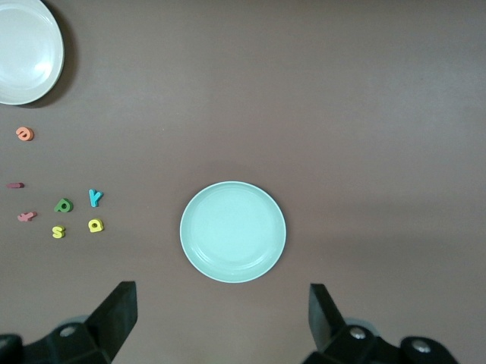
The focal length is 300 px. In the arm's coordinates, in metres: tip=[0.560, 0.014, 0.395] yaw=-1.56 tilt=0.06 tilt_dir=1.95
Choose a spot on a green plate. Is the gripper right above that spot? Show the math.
Green plate: pixel (233, 232)
Spot straight below the gripper: (247, 187)
Offset right in the image ≈ -0.029 m
Offset up in the image ≈ -0.090 m
Image right, in the arm's axes = (cos(yaw), sin(yaw)) = (cos(-1.56), sin(-1.56)) = (0.011, -1.000)
Image up, in the arm's axes = (-sin(yaw), cos(yaw)) = (1.000, 0.011)
Move = offset right × image right + offset up × image up = -0.029 × (0.011, -1.000) + (-0.090) × (1.000, 0.011) = (-0.090, 0.028) m
New position = tip + move = (0.560, 0.014) + (-0.090, 0.028) = (0.470, 0.042) m
Distance to move = √((-0.090)² + 0.028²) = 0.094 m
Lined up (within 0.02 m)? 0.094 ≥ 0.02, so no
